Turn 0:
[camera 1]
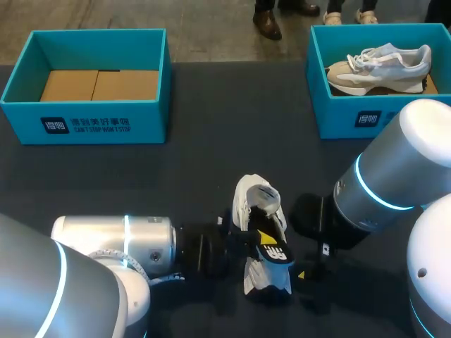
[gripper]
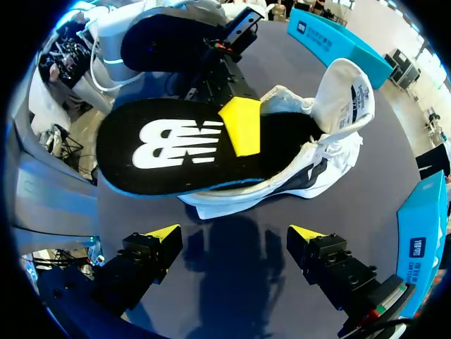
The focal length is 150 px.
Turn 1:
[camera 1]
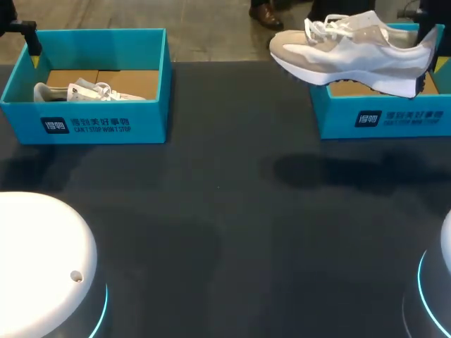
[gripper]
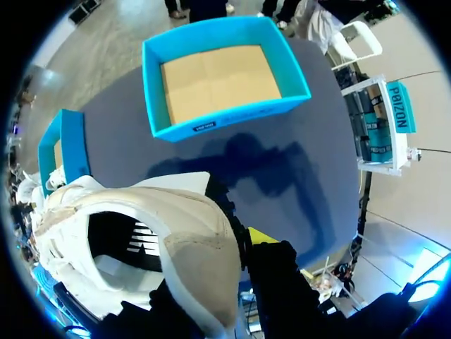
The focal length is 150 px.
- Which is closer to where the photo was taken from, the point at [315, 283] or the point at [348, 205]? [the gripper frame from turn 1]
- The point at [348, 205]
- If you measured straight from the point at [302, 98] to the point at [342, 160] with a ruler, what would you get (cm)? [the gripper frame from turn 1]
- 34.4 centimeters
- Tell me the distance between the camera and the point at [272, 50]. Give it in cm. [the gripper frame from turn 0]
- 32.3 centimeters
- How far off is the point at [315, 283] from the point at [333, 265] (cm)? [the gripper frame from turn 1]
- 40.4 centimeters
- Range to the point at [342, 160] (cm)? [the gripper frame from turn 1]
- 47.4 centimeters
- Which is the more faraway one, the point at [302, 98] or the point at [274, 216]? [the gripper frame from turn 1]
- The point at [274, 216]
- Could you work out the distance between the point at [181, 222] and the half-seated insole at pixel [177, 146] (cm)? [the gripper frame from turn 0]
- 15.1 centimeters
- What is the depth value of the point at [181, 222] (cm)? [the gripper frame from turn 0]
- 19.1 centimeters
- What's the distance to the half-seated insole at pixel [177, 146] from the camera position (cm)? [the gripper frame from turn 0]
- 7.3 centimeters
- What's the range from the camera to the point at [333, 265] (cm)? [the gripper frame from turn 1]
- 151.9 centimeters
